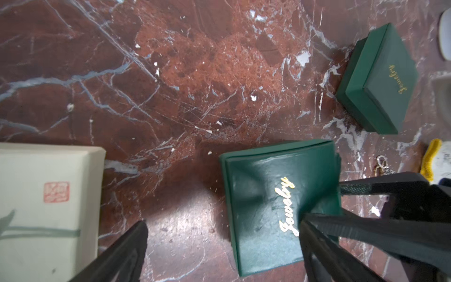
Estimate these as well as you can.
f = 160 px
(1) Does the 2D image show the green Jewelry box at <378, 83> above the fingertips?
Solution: yes
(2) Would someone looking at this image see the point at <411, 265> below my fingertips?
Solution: yes
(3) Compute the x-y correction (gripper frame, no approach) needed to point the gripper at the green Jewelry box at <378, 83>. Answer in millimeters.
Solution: right by 162 mm and up by 63 mm
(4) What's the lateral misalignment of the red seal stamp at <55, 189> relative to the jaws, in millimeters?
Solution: left by 76 mm
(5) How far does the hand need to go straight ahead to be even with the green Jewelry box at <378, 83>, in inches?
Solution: 4.4 in
